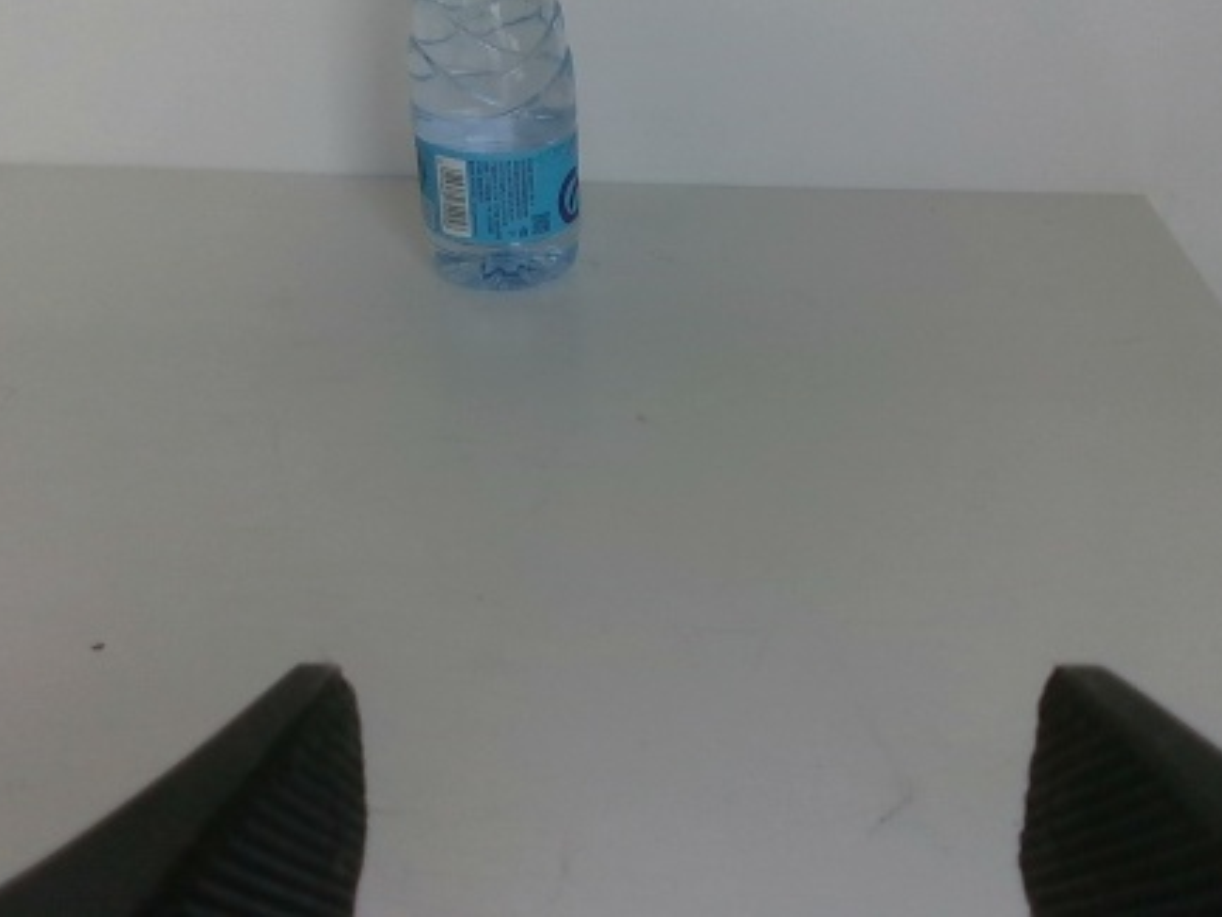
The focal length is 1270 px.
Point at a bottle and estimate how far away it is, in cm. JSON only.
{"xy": [492, 69], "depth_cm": 48.9}
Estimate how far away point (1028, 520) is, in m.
0.401
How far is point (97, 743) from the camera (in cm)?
31.8
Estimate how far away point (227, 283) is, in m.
0.554
